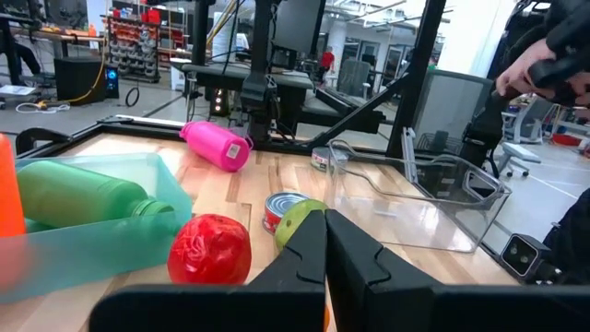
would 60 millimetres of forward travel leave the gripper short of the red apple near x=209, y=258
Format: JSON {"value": true}
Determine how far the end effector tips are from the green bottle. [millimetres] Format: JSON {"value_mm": 322}
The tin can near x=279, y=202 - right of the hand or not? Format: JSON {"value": false}
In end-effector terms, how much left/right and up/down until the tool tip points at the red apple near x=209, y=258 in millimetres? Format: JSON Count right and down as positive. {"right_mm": -88, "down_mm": 108}
